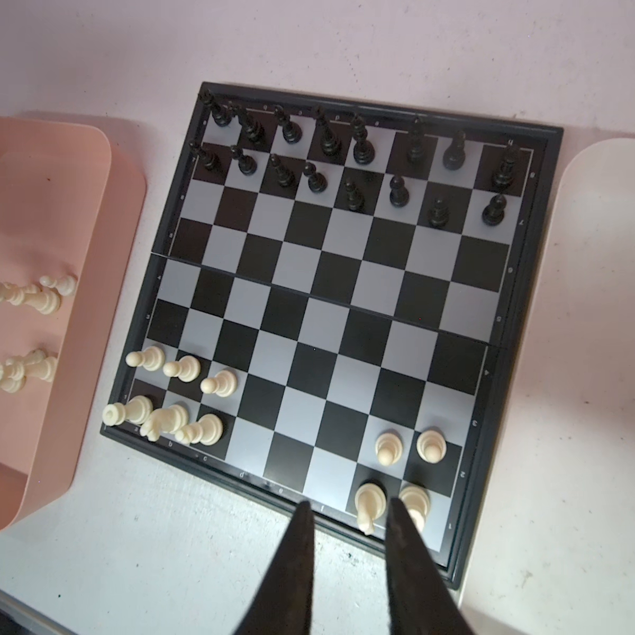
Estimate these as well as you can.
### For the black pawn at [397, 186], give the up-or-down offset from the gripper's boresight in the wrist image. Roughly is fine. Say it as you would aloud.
Up by six centimetres.

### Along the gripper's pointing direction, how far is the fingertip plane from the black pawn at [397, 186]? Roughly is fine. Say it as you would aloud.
Fifteen centimetres.

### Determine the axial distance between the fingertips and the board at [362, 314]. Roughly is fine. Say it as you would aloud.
Thirteen centimetres.

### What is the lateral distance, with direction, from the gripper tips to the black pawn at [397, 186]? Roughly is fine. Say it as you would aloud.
Right by three centimetres.

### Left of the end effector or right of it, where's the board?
Right.

